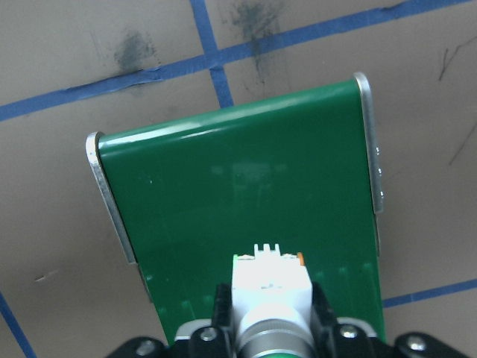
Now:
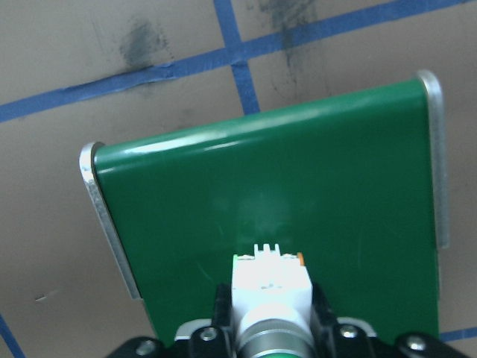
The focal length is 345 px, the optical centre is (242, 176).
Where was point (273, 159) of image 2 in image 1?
[244, 143]
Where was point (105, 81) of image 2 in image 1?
[101, 83]
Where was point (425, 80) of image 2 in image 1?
[358, 80]
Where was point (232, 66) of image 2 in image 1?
[210, 69]
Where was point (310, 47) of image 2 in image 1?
[275, 54]
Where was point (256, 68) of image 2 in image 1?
[230, 72]
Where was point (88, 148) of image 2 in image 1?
[92, 136]
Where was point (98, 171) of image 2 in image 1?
[102, 155]
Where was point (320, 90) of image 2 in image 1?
[284, 90]
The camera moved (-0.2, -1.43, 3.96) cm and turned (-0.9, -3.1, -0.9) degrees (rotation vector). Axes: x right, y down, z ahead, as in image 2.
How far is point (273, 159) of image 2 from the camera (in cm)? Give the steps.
In image 1: (244, 143)
Lens distortion: small
With the camera's turn undone = (244, 143) rotated by (0.9, 3.1, 0.9) degrees = (263, 138)
Parallax in y = 138 − 159 = -21 px
Pixels from centre = 138 − 176 = -38 px
Depth = (focal length × move down − pixels from centre × move ahead) / parallax = (345 × (-1.43) − (-38) × 3.96) / (-21) = (-493.35 − (-150.48)) / (-21) = -342.87 / (-21) = 16.3 cm
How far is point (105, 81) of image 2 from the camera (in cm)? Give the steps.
In image 1: (101, 83)
Lens distortion: small
With the camera's turn undone = (101, 83) rotated by (0.9, 3.1, 0.9) degrees = (123, 77)
Parallax in x = 123 − 105 = 18 px
Pixels from centre = 123 − 242 = -119 px
Depth = (focal length × move right − pixels from centre × move ahead) / parallax = (345 × (-0.2) − (-119) × 3.96) / 18 = (-69 − (-471.24)) / 18 = 402.24 / 18 = 22.3 cm
